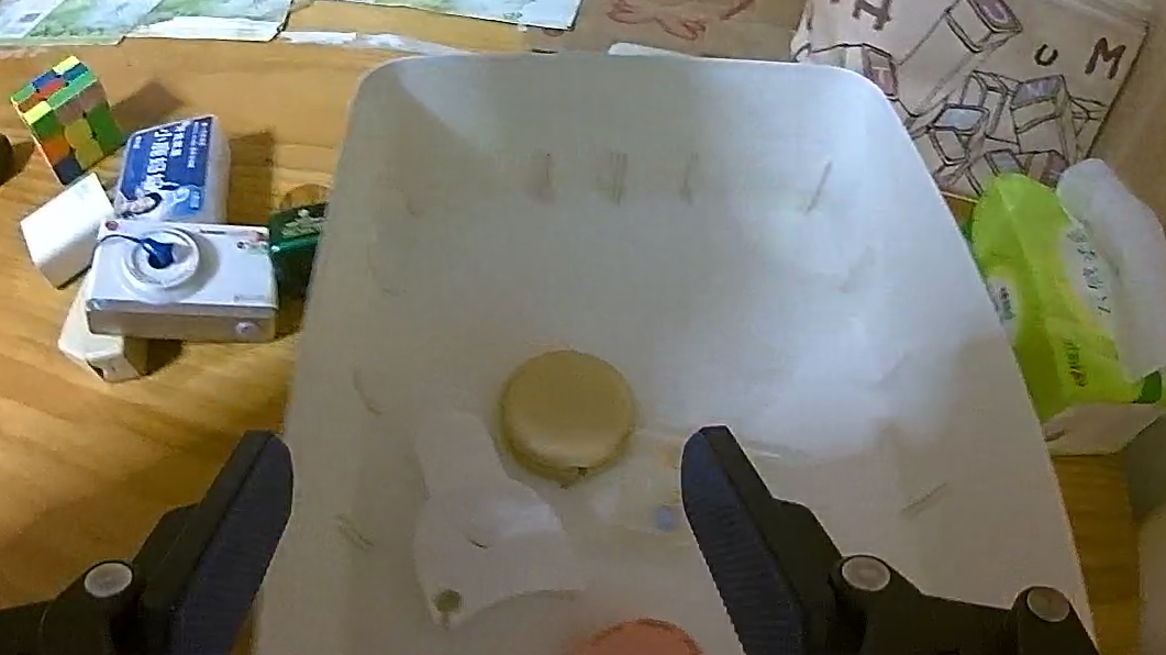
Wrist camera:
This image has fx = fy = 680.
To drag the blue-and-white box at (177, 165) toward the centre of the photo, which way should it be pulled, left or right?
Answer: right
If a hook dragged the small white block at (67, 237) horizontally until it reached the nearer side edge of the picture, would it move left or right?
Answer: left
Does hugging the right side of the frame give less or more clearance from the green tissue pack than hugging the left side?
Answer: less
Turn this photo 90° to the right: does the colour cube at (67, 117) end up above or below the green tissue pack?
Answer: above
